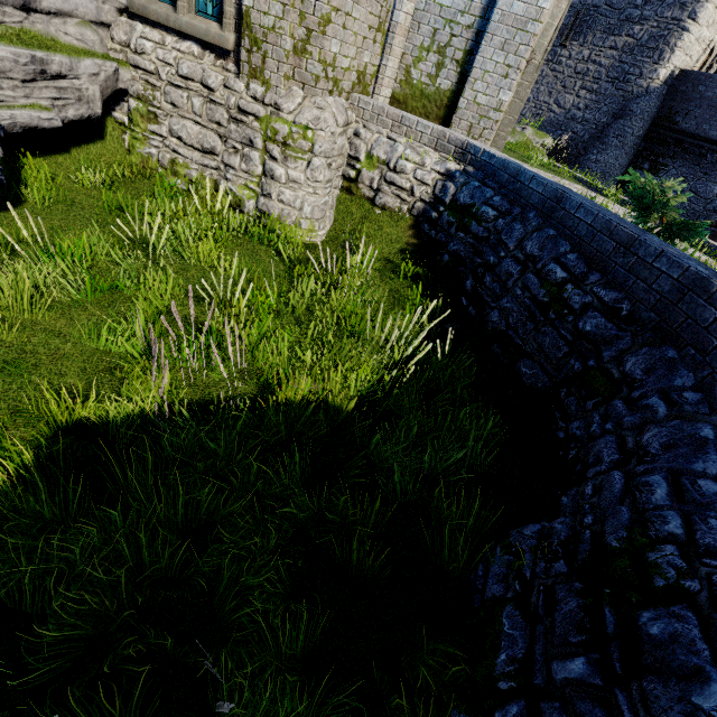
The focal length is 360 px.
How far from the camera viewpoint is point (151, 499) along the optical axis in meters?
3.10

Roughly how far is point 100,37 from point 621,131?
2669cm

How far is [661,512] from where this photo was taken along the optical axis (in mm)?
2402

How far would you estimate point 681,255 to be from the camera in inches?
156

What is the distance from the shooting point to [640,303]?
13.7 ft

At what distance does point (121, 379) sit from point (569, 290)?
5.57 metres

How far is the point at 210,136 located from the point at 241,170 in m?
0.91

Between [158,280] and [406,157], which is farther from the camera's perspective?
[406,157]

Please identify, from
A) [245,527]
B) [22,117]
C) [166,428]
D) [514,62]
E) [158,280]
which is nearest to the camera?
[245,527]

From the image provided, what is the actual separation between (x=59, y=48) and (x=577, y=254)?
29.1 feet

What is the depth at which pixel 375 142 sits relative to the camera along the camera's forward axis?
7.50 metres

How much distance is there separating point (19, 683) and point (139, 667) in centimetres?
64

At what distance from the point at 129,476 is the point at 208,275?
3.74 m

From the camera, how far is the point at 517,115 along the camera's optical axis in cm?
1159

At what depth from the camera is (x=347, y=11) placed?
627 centimetres

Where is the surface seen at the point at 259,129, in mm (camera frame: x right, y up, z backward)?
(-1904, 4399, -6883)

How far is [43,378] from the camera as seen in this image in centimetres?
372

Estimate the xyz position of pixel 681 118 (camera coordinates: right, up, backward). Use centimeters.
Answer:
(1867, 1388, -2070)

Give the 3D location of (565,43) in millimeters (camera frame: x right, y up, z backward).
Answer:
(13225, 20178, -22938)

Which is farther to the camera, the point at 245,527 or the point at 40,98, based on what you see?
the point at 40,98

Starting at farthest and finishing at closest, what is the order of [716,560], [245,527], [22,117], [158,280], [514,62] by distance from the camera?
1. [514,62]
2. [22,117]
3. [158,280]
4. [245,527]
5. [716,560]

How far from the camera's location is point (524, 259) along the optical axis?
5418mm

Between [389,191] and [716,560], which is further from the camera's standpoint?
[389,191]
